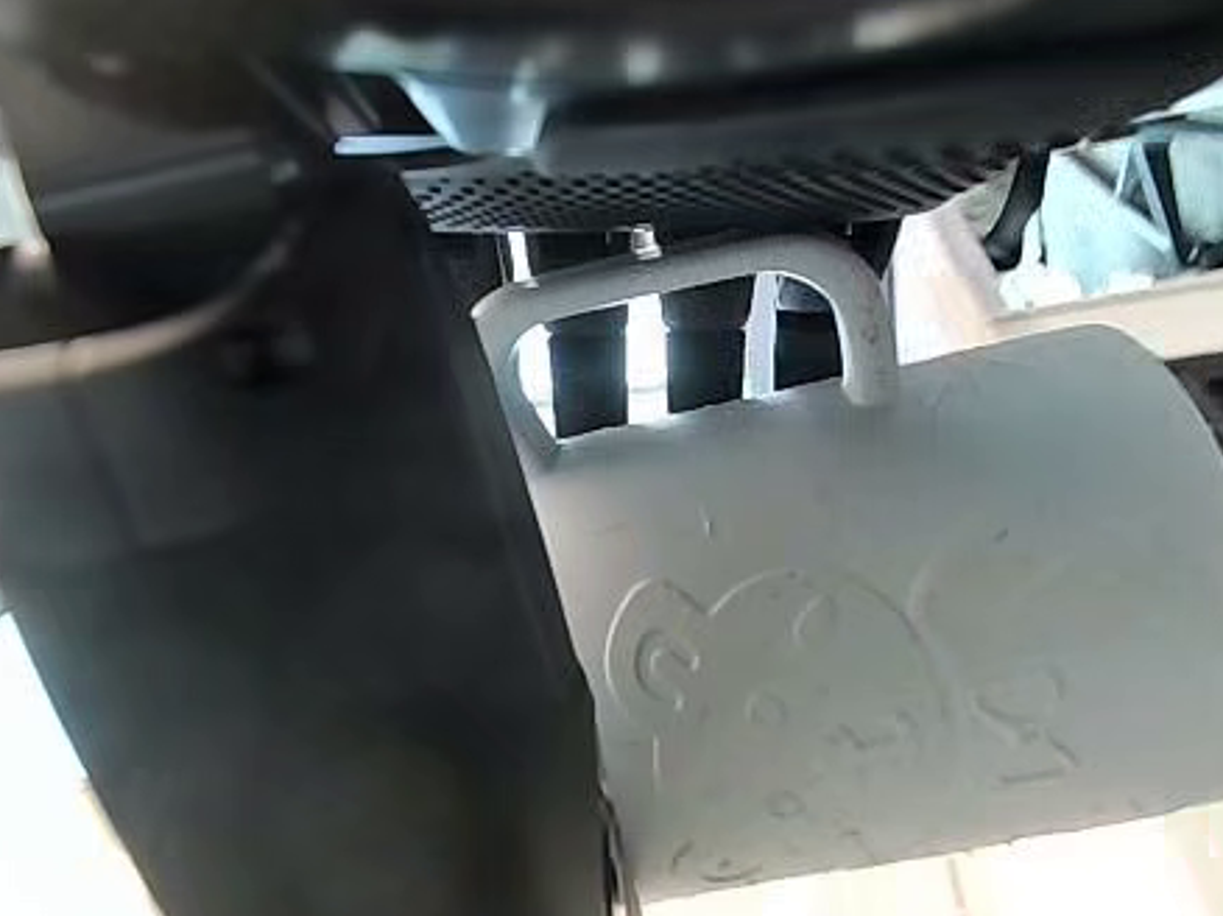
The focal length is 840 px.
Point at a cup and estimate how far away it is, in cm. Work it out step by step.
Position in the image: (934, 621)
Endpoints: (836, 246), (947, 854)
Size in pixels = sqrt((947 - 836)^2 + (854 - 246)^2) = 618 px
True size ≈ 7.0 cm
Distance = focal length * true size / size in pixels = 840 * 7.0 / 618 = 9.5 cm
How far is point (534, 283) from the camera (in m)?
0.096
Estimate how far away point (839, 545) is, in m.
0.094
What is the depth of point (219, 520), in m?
0.048
